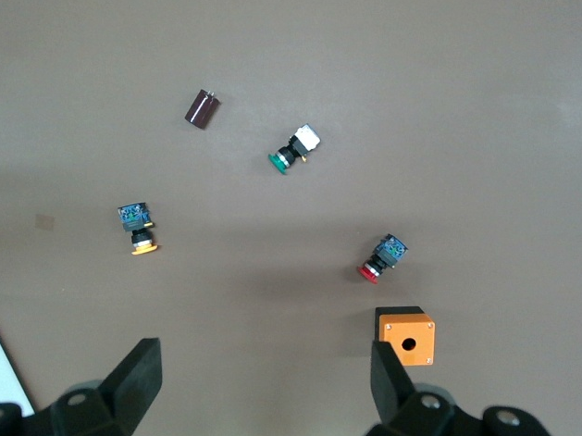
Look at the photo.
Prompt: depth from camera for point (117, 72)
I need it in cm.
Response: 54.4

Prompt: Let me know the depth of point (170, 262). I need it in cm.
Response: 59.1

Prompt: distance from camera to point (290, 66)? I need it in cm.
Response: 54.1

Prompt: What distance is there between point (447, 167) and point (170, 262)? I need it in cm.
Response: 47.2

Prompt: Estimate the camera's range to point (447, 167). I need it in cm.
Response: 56.3

Prompt: Say the depth of point (83, 14). I need it in cm.
Response: 53.2

